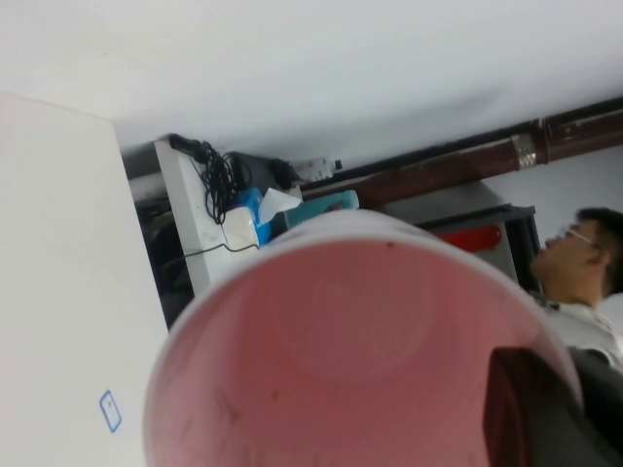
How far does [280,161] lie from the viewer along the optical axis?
1717 mm

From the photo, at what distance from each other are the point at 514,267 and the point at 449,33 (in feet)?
6.745

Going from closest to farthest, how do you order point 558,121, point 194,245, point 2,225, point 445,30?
point 2,225
point 445,30
point 194,245
point 558,121

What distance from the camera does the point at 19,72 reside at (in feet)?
1.817

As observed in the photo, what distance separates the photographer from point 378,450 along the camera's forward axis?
0.145m

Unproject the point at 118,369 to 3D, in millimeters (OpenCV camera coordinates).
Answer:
(-211, 141, 641)

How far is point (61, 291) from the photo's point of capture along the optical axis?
57.7cm

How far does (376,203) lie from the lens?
282.4cm

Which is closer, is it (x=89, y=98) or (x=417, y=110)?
(x=89, y=98)

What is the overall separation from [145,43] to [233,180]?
67.8 cm

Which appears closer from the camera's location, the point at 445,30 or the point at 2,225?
the point at 2,225

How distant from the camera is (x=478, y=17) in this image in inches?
31.89

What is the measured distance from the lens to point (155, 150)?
103.2cm

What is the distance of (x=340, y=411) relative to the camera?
5.98 inches

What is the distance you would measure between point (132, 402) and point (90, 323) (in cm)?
10.7

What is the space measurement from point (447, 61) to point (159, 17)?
0.619 meters

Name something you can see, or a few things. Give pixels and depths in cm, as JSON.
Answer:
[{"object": "cup", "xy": [341, 350], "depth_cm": 15.8}]

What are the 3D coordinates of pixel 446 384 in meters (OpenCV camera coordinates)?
(0.032, 0.036, 0.146)
